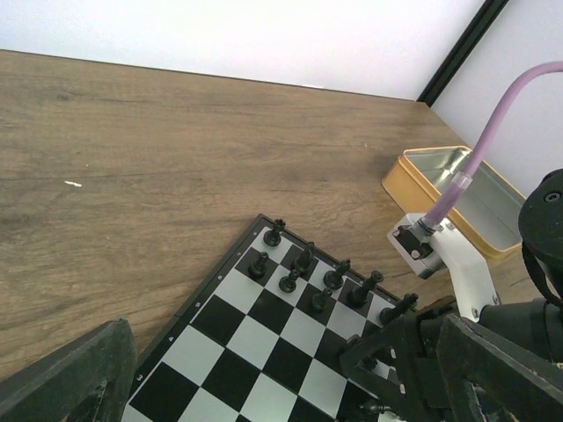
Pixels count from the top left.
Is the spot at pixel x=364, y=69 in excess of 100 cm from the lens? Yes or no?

No

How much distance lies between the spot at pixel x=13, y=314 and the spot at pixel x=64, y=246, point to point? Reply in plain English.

~6.2 cm

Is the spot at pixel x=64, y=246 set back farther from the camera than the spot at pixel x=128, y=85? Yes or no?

No

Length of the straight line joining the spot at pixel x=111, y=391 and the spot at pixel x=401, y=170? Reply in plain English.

Around 45.5 cm.

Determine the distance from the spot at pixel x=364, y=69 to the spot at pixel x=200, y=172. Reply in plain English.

Estimated: 49.3 cm.

